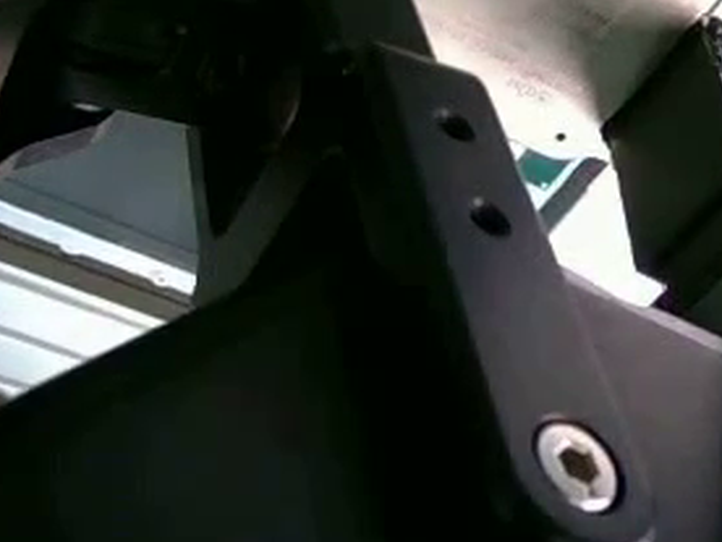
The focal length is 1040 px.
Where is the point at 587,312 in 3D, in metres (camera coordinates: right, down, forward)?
(0.020, 0.004, 0.092)

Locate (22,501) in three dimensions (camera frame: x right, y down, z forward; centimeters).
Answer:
(-1.9, 1.3, 6.2)

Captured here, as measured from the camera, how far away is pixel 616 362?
9.0cm

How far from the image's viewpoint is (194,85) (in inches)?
4.51

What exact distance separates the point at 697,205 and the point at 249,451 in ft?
0.289

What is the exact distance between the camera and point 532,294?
79mm

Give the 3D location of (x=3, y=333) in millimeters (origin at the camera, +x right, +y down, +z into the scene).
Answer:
(-183, 31, 560)

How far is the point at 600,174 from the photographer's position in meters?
0.257

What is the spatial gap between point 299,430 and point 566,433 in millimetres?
18

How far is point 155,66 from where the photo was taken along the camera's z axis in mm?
112

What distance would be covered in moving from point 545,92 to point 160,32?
69 millimetres

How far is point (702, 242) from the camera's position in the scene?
0.135 m

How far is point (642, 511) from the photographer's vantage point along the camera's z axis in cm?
6.9

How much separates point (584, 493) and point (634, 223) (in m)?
0.089

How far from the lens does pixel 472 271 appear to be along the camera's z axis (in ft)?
0.254

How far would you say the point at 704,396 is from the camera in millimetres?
92
